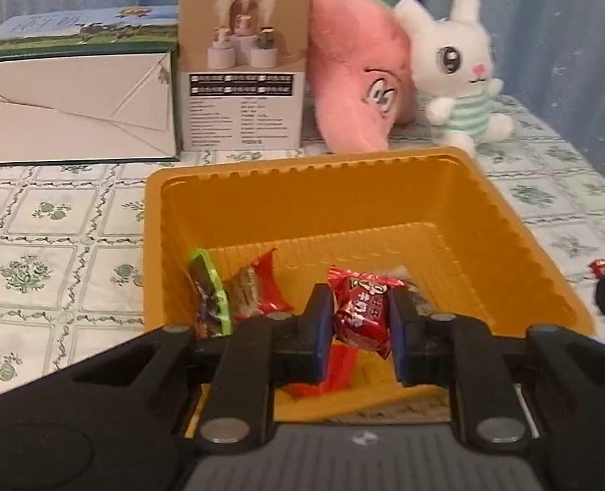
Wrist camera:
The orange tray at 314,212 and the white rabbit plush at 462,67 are 0.24 m apart.
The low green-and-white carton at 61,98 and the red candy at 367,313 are 0.42 m apart.
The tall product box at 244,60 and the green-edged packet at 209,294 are 0.26 m apart.
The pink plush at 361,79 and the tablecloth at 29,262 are 0.38 m apart.
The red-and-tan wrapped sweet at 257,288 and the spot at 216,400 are 0.25 m apart.
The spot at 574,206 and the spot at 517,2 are 0.35 m apart.
